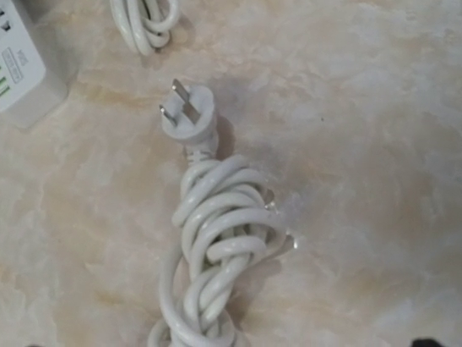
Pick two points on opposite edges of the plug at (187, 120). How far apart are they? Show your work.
Physical size ~ 3.1 cm
Endpoints: (162, 124), (216, 116)
Apparent size = sqrt((216 - 162)**2 + (124 - 116)**2) = 55 px
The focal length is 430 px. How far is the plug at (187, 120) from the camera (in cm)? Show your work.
Depth = focal length * physical size / apparent size = 430 * 3.1 / 55 = 24.2 cm
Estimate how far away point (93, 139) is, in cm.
28.5
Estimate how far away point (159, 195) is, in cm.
26.2
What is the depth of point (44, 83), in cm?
28.0
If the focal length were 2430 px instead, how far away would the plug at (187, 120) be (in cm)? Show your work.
Depth = focal length * physical size / apparent size = 2430 * 3.1 / 55 = 137.0 cm
